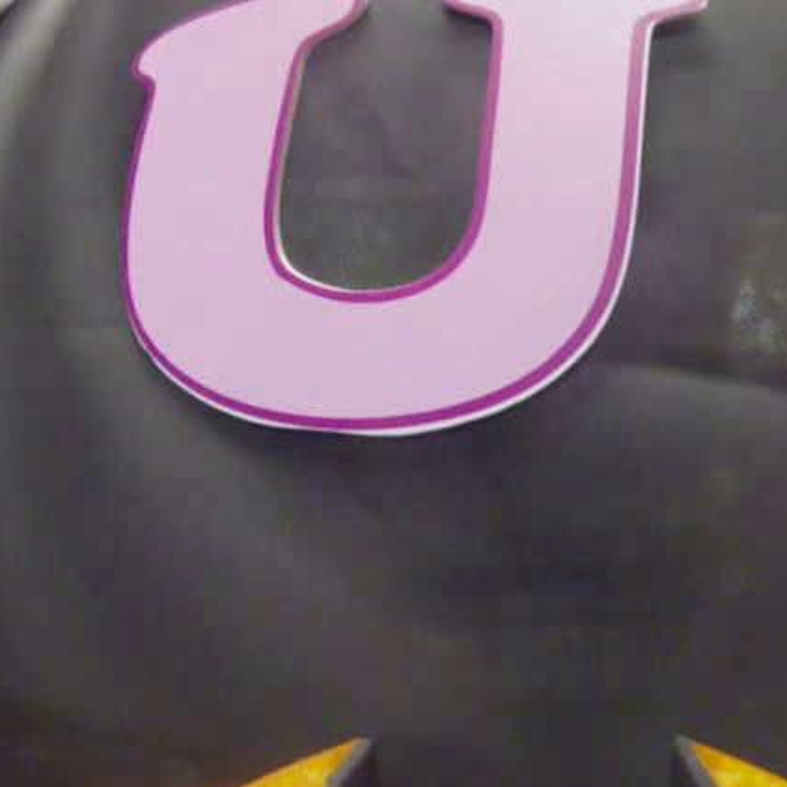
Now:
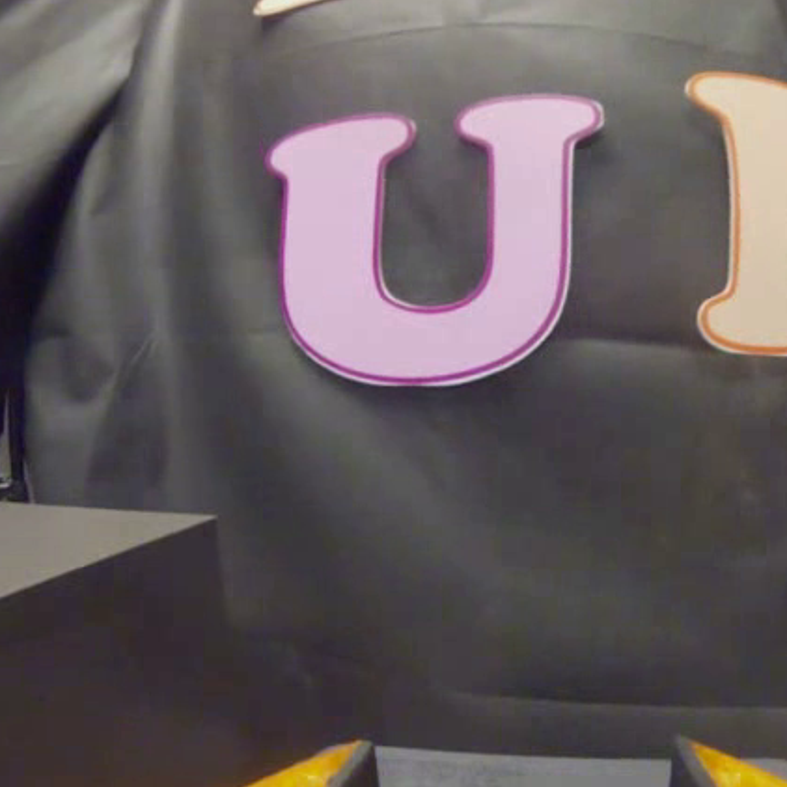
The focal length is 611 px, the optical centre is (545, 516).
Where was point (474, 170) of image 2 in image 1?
[464, 58]
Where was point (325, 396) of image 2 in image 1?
[183, 437]
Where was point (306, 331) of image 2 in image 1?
[158, 327]
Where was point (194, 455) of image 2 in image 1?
[25, 514]
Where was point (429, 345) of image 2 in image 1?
[362, 358]
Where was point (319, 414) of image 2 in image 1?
[173, 467]
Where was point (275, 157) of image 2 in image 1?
[146, 57]
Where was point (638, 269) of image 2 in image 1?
[750, 254]
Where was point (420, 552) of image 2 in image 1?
[349, 690]
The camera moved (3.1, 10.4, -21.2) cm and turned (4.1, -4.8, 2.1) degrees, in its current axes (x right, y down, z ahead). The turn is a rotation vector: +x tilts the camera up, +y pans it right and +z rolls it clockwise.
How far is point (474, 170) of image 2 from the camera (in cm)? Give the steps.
In image 1: (464, 58)
Lens distortion: too large to triangulate
Depth: about 43.3 cm
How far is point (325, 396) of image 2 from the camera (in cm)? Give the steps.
In image 1: (183, 437)
Lens distortion: too large to triangulate
Depth: about 51.0 cm
